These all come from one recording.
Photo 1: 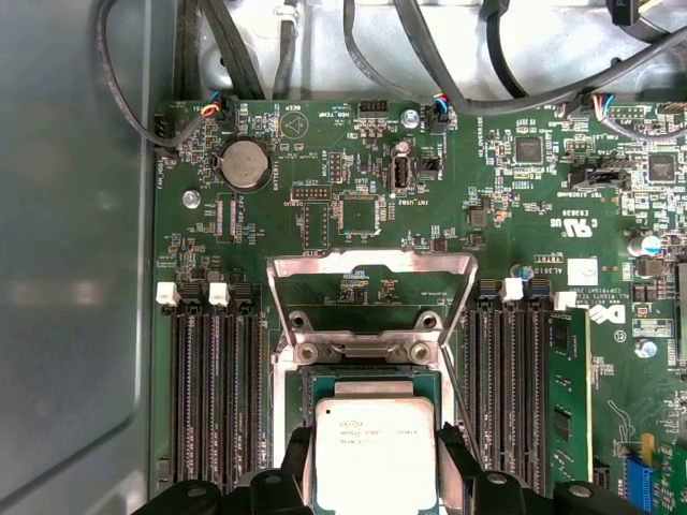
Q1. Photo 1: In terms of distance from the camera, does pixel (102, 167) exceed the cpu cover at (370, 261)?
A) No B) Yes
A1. A

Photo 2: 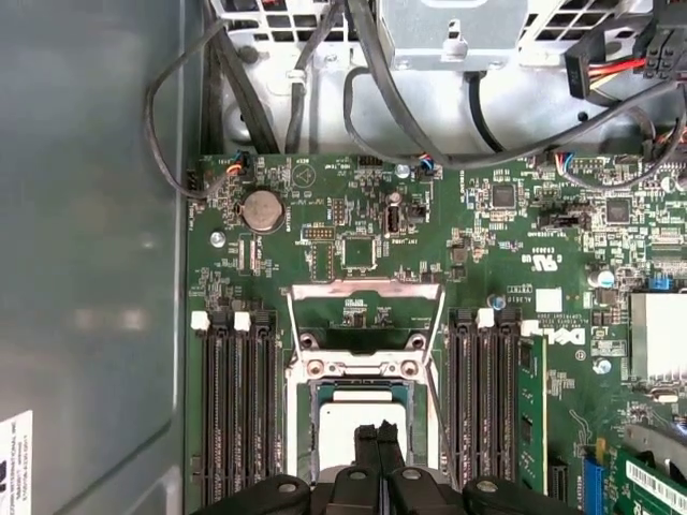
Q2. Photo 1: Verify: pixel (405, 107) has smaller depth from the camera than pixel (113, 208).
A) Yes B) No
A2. B

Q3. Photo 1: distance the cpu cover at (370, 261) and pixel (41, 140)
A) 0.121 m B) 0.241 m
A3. A

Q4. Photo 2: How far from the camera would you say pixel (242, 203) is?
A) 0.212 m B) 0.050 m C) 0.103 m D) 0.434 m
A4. A

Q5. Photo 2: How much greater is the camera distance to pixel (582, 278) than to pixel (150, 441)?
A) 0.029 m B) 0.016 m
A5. A

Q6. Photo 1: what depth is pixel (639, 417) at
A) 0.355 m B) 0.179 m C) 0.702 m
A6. B

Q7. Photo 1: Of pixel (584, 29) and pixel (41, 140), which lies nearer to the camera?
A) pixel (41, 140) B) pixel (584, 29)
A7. A

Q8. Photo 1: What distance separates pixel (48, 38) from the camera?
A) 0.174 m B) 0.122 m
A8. B

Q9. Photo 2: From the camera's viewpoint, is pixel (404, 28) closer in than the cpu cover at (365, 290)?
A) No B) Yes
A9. B

